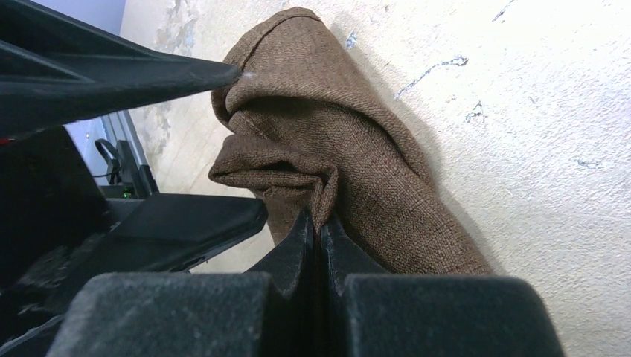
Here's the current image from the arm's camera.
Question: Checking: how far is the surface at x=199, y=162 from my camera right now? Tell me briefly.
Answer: The z-distance from the camera to the surface at x=199, y=162 is 0.265 m.

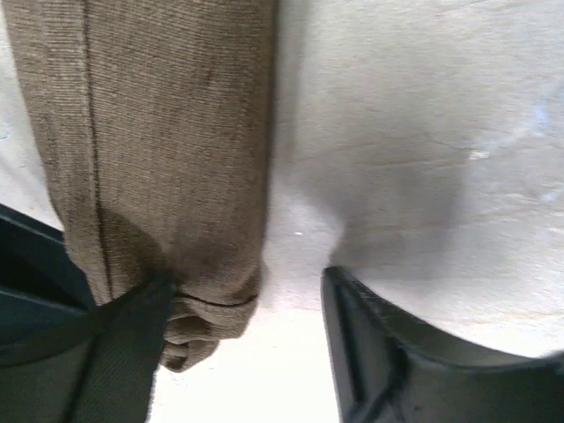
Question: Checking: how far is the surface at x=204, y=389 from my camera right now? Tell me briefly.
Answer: The z-distance from the camera to the surface at x=204, y=389 is 0.232 m.

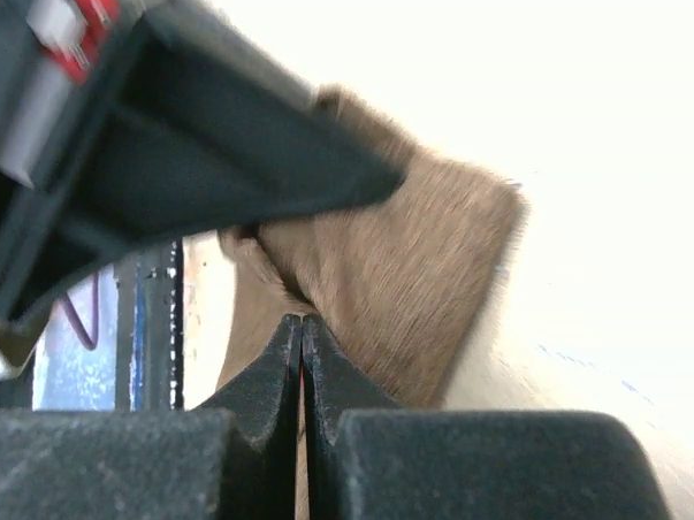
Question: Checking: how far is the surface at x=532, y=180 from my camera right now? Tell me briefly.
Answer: The z-distance from the camera to the surface at x=532, y=180 is 0.125 m.

